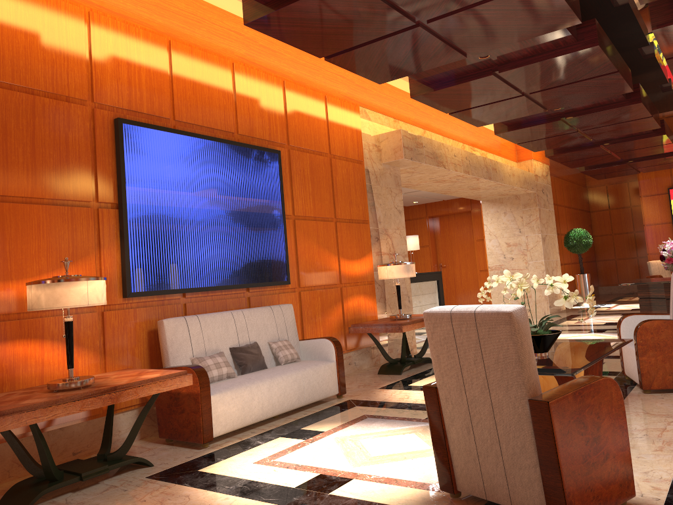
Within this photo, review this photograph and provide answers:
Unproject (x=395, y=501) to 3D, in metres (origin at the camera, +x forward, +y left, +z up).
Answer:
(2.94, -0.30, -1.37)

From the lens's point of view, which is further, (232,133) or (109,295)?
(232,133)

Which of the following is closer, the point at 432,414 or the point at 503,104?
the point at 432,414

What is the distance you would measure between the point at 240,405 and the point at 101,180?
206 cm

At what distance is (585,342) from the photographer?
15.0 feet

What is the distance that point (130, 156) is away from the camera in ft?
15.6

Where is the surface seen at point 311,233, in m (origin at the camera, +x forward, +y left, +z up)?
(6.69, 0.29, -0.04)

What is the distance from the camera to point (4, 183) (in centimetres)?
397

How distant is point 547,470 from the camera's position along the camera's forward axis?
240cm

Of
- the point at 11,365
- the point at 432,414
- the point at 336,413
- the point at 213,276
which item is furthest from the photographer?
the point at 213,276

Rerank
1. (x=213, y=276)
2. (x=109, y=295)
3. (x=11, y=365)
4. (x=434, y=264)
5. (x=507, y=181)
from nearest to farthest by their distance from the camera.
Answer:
1. (x=11, y=365)
2. (x=109, y=295)
3. (x=213, y=276)
4. (x=507, y=181)
5. (x=434, y=264)

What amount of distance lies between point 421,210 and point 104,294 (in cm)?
1318

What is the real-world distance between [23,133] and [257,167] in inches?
92.1

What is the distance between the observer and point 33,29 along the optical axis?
4267mm

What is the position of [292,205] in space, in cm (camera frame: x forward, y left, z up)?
(651, 49, 26)

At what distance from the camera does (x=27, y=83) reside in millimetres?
4182

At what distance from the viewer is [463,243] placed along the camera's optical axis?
15.9 m

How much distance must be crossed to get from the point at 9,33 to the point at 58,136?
77cm

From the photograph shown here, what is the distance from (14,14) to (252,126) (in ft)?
8.01

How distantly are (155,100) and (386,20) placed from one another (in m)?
2.12

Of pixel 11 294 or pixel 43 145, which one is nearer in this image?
pixel 11 294

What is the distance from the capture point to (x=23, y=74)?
417 cm

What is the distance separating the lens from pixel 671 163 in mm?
14074
